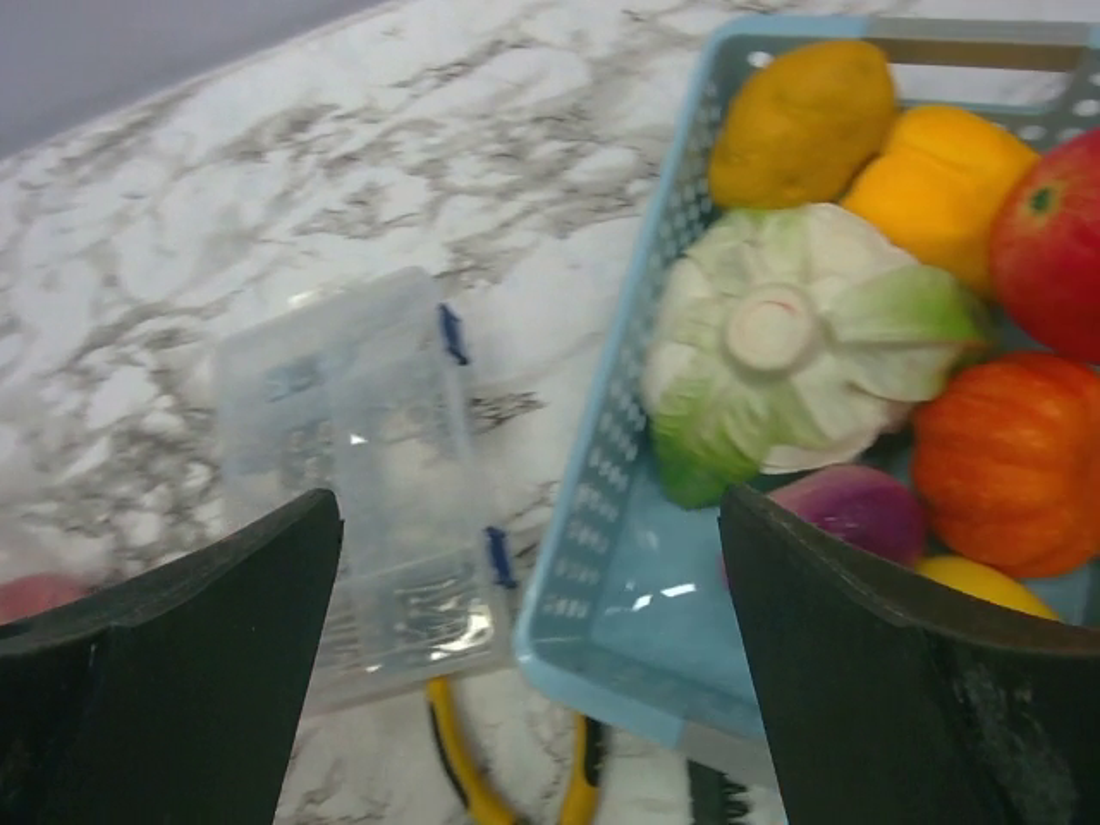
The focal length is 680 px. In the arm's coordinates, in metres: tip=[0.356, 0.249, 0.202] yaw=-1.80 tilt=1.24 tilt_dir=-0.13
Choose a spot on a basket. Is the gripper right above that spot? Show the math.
Basket: at (593, 499)
Spot straight below the gripper: (655, 588)
Error right in the image ≈ -0.015 m
Error up in the image ≈ 0.030 m
Image right, in the arm's axes = (cos(yaw), sin(yaw)) = (cos(-1.80), sin(-1.80)) = (-0.227, -0.974)
Image up, in the arm's axes = (-sin(yaw), cos(yaw)) = (0.974, -0.227)
Move = error right * image right + error up * image up = -0.015 * (-0.227, -0.974) + 0.030 * (0.974, -0.227) = (0.033, 0.008) m
New position = tip + move = (0.356, 0.249) + (0.033, 0.008) = (0.389, 0.257) m
Length of the move = sqrt(0.033^2 + 0.008^2) = 0.034 m
Lined up (within 0.02 m)? 0.034 >= 0.02, so no
